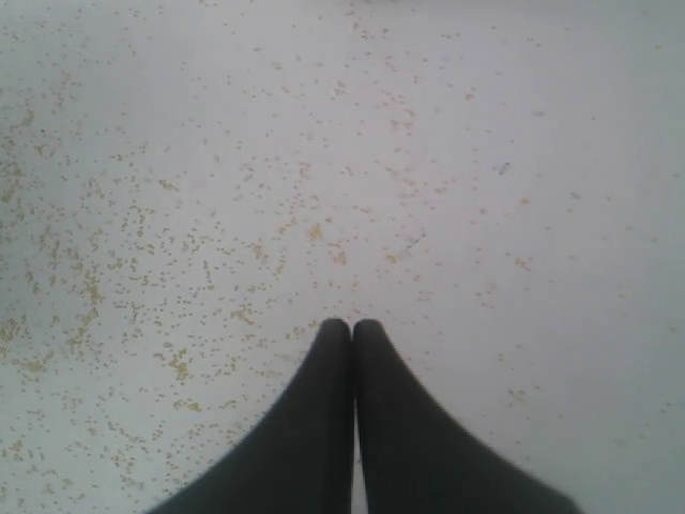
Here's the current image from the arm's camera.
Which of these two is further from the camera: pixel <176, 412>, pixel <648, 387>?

pixel <176, 412>

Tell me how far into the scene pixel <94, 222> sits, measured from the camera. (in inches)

~13.0 in

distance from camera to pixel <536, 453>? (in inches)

~11.0 in

